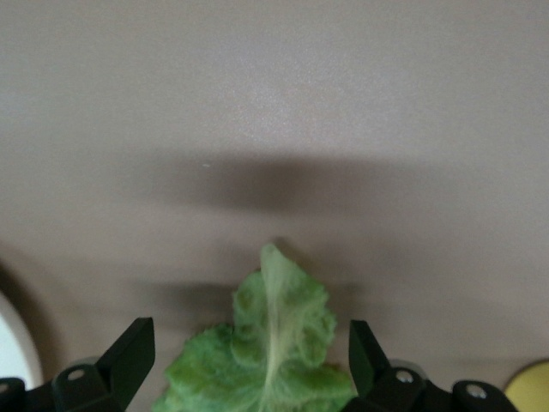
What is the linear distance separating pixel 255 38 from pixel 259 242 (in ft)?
0.37

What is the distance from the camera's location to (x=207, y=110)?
0.18m

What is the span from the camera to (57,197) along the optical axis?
0.648 ft

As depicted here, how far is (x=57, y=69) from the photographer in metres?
0.18

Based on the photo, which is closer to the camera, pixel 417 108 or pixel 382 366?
pixel 382 366

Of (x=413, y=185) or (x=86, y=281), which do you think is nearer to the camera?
(x=413, y=185)

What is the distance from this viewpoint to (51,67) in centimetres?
18.4

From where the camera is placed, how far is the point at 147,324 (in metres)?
0.14

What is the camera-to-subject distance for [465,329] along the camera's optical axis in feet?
0.64

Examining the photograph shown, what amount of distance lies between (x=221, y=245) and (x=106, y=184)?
76 millimetres

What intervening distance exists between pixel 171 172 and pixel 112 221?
0.158 feet

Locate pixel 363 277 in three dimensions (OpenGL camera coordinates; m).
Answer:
(0.051, -0.041, -0.195)

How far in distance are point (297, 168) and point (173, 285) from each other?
0.340 feet

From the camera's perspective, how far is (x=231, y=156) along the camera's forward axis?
187 millimetres

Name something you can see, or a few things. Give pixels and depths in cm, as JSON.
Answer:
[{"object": "lettuce", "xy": [261, 357], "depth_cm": 19.2}]

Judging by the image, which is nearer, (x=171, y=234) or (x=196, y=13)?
(x=196, y=13)

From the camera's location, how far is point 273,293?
190 mm

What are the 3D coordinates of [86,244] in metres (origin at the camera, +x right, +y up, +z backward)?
(-0.116, -0.022, -0.202)
